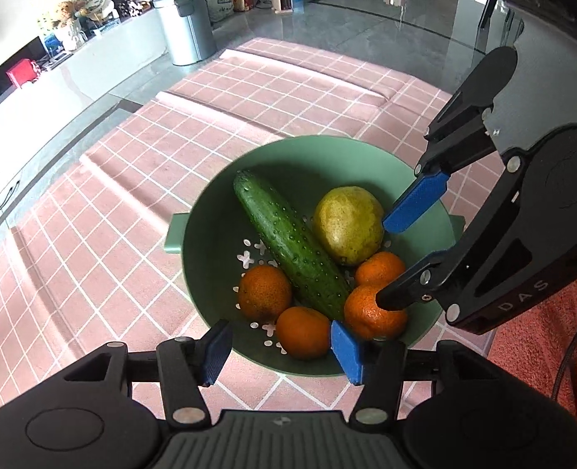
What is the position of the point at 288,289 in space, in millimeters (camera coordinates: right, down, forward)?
(0, 43, 238)

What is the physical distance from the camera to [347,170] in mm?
278

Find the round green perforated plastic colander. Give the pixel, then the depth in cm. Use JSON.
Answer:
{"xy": [213, 207], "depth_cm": 24.4}

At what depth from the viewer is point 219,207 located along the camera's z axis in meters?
0.250

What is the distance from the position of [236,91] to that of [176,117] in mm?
102

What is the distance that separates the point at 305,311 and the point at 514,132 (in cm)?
17.5

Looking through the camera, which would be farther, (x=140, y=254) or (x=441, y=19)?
(x=441, y=19)

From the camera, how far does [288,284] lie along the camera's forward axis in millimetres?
241

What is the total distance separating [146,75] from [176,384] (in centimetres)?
172.6

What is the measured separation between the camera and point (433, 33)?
1.562 m

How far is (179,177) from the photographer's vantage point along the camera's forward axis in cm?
35.9

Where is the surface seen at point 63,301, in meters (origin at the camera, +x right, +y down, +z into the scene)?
(-0.254, 0.072, 0.277)

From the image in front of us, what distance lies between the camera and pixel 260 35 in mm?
1508

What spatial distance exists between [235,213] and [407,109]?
31.0 centimetres

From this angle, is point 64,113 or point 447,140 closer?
point 447,140

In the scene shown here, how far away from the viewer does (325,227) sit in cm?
24.9

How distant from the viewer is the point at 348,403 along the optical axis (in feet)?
0.717

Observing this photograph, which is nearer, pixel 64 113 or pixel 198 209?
pixel 198 209
